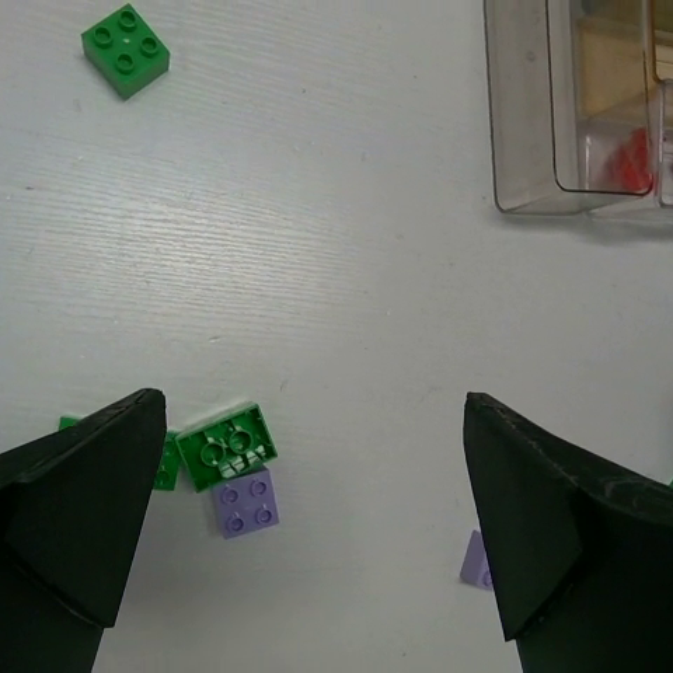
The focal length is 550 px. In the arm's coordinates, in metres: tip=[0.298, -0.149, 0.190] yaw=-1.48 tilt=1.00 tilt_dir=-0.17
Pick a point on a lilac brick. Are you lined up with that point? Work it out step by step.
Lilac brick: at (244, 498)
Where the gripper would land if it went straight down: (208, 389)
Gap right in the image ≈ 0.018 m
Gap up in the image ≈ -0.060 m
Image right, in the arm's axes = (cos(yaw), sin(yaw)) = (cos(-1.48), sin(-1.48)) = (0.091, -0.996)
Image up, in the arm's axes = (-sin(yaw), cos(yaw)) = (0.996, 0.091)
Move = gap right × image right + gap up × image up = 0.018 × (0.091, -0.996) + (-0.060) × (0.996, 0.091) = (-0.058, -0.023) m
New position = tip + move = (0.298, -0.149) + (-0.058, -0.023) = (0.240, -0.172) m
Distance to move = √((-0.058)² + (-0.023)²) = 0.062 m
Lined up (within 0.02 m)? 0.062 ≥ 0.02, so no
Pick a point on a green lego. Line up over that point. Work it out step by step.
Green lego: at (122, 45)
Where the gripper would land if it went straight down: (208, 389)
Gap right in the image ≈ -0.051 m
Gap up in the image ≈ 0.177 m
Image right, in the arm's axes = (cos(yaw), sin(yaw)) = (cos(-1.48), sin(-1.48)) = (0.091, -0.996)
Image up, in the arm's axes = (-sin(yaw), cos(yaw)) = (0.996, 0.091)
Move = gap right × image right + gap up × image up = -0.051 × (0.091, -0.996) + 0.177 × (0.996, 0.091) = (0.172, 0.067) m
New position = tip + move = (0.298, -0.149) + (0.172, 0.067) = (0.470, -0.082) m
Distance to move = √(0.172² + 0.067²) = 0.185 m
Already lined up (within 0.02 m)? 0.185 ≥ 0.02, so no
